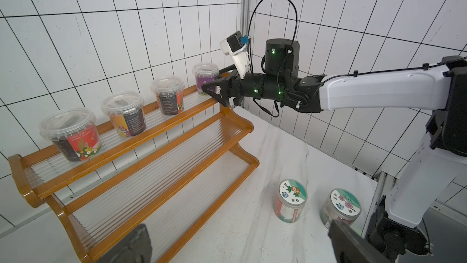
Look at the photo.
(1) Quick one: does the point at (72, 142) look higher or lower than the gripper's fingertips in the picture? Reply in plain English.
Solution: In the picture, the point at (72, 142) appears higher than the gripper's fingertips.
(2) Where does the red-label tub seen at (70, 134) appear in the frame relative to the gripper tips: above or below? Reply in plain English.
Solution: The red-label tub seen at (70, 134) appears above the gripper tips in the frame.
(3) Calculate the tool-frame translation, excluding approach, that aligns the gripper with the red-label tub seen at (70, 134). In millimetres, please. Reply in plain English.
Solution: It's 249 millimeters to the left and 46 millimeters down in the gripper's frame.
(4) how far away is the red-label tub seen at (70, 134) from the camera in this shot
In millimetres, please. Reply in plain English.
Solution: The camera is 274 millimeters from the red-label tub.
